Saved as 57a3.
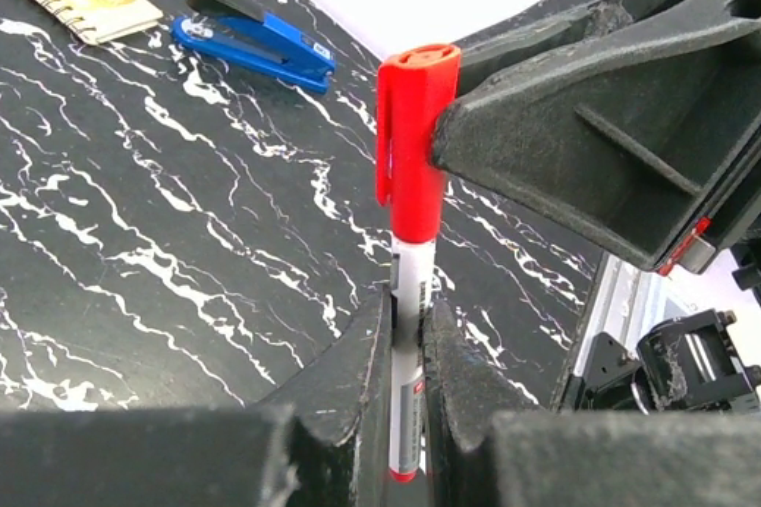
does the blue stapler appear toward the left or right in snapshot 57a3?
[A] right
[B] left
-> B
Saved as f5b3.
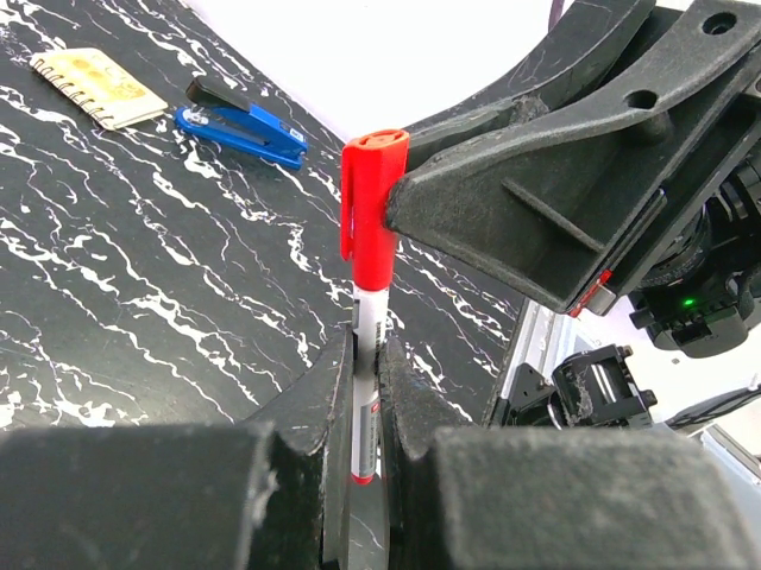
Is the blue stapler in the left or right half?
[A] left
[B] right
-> A
